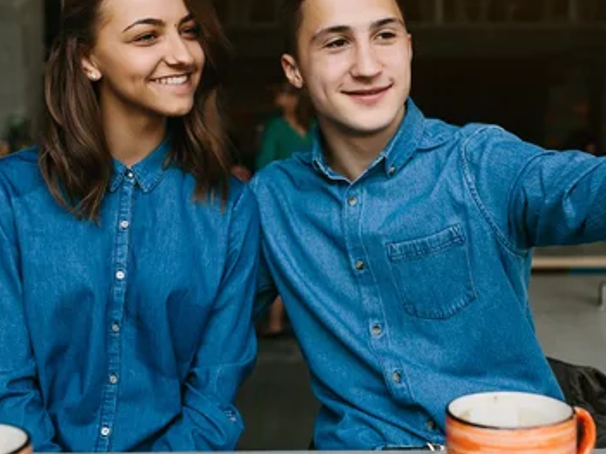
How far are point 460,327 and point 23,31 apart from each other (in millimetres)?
6858

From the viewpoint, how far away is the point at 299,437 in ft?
14.5

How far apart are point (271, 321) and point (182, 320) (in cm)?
487

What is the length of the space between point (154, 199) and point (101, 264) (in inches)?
6.0

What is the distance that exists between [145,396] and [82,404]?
101 millimetres

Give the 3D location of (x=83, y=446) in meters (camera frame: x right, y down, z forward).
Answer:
(-0.35, 0.35, 1.70)

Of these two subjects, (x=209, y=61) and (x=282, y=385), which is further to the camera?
(x=282, y=385)

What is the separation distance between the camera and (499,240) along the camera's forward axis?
166 centimetres

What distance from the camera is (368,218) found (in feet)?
5.54

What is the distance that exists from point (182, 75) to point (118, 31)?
0.42 ft

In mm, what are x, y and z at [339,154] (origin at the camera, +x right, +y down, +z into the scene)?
(63, -126, 1789)

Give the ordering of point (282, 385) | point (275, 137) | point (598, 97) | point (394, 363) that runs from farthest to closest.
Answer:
1. point (598, 97)
2. point (275, 137)
3. point (282, 385)
4. point (394, 363)

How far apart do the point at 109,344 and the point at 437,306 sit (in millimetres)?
531

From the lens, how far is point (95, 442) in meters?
1.69

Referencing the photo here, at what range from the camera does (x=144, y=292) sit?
5.56 ft

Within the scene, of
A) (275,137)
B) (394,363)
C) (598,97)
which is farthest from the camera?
(598,97)

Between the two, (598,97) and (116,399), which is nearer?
(116,399)

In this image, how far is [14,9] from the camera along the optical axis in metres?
7.84

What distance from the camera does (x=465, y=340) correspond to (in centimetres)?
166

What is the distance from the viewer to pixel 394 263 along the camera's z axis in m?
1.66

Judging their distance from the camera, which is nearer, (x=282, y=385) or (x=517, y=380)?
(x=517, y=380)

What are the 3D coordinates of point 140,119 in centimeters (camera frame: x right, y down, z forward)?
(-29, -19, 185)

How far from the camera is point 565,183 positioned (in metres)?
1.50
